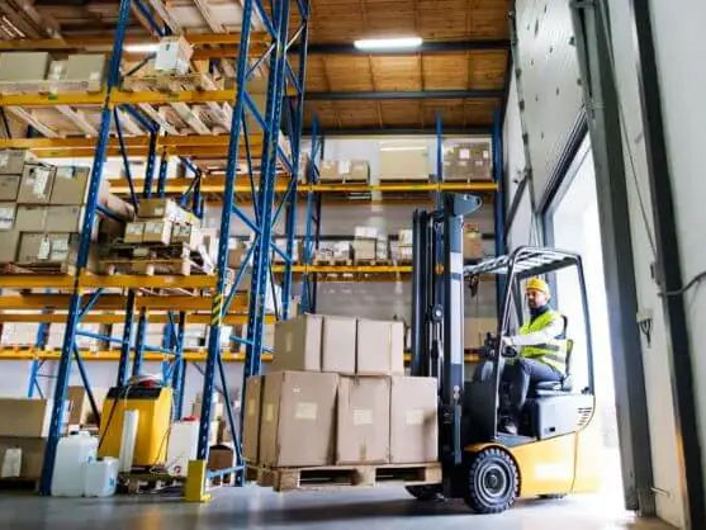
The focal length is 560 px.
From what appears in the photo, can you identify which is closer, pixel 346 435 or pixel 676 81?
pixel 676 81

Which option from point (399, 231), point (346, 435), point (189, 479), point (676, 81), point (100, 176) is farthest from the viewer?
point (399, 231)

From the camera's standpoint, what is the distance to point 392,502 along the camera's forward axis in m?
5.28

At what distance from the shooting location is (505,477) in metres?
4.59

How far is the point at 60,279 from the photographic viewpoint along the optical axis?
6.78 metres

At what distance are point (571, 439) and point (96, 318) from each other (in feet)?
26.9

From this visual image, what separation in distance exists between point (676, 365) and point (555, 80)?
13.6ft

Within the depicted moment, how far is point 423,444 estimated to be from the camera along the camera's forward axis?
4.53 metres

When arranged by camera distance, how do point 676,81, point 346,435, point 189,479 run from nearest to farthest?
point 676,81
point 346,435
point 189,479

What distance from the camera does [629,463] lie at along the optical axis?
3.92 metres

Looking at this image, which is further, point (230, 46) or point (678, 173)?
point (230, 46)

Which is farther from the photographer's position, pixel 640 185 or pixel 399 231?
pixel 399 231

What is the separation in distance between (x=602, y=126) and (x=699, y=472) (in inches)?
107

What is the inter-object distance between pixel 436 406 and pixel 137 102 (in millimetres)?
5099

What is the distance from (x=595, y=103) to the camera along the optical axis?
4.57 m

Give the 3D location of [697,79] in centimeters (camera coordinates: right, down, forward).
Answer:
(195, -105, 302)

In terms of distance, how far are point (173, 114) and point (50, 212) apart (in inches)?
80.2

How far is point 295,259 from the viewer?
40.2 feet

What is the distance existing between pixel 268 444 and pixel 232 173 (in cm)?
302

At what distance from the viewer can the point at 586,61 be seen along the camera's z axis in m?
4.90

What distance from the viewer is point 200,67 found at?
320 inches

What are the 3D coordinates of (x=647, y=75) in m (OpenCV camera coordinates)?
(1.97, -1.27, 3.60)

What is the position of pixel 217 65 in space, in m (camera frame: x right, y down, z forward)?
(-2.48, -3.67, 10.39)
